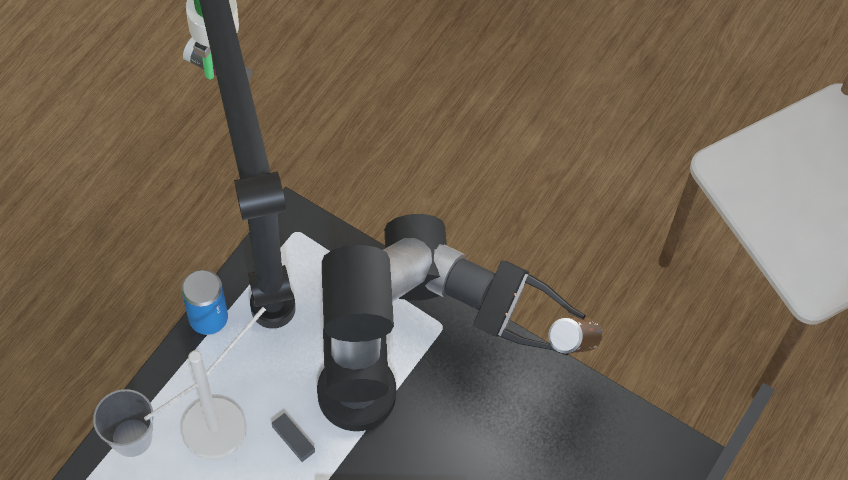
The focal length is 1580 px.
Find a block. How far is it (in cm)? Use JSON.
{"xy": [293, 437], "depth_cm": 254.0}
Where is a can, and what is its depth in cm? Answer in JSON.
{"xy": [575, 335], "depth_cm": 236.4}
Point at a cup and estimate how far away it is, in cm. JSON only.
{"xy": [124, 422], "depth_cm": 242.4}
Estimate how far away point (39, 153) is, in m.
3.768
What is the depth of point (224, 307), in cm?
260.0
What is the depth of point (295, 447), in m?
2.532
